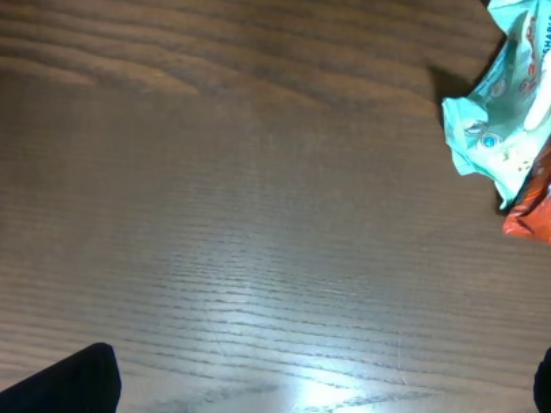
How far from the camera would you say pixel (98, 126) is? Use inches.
11
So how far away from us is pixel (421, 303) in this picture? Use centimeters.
28
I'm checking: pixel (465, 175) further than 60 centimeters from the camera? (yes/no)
No.
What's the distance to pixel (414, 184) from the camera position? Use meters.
0.27
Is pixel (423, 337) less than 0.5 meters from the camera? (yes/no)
Yes.
